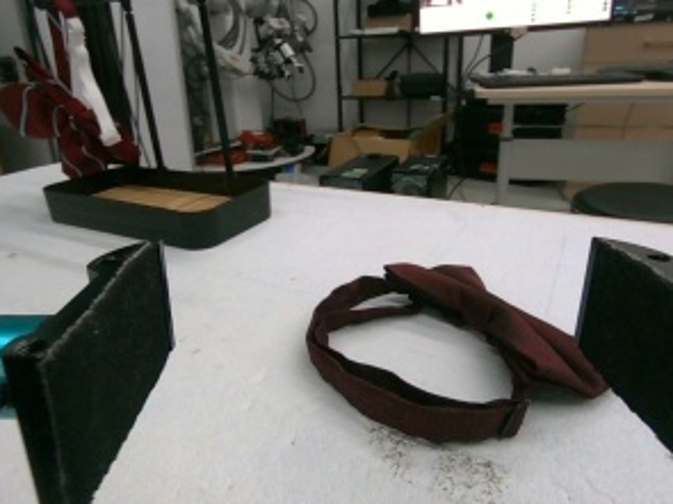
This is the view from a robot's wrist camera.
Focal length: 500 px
- How much further away from here is the point at 546,23 than the point at 466,252?
- about 1239 millimeters
- Distance from camera: which is greater, the point at 80,119 or the point at 115,226?
- the point at 80,119
- 200 millimeters — is the point at 83,108 closer than that to the camera?
- no
- How far off is the point at 290,350 from whoever took this picture?
- about 240 millimeters
- Give me the depth of the point at 578,400.
- about 201 millimeters
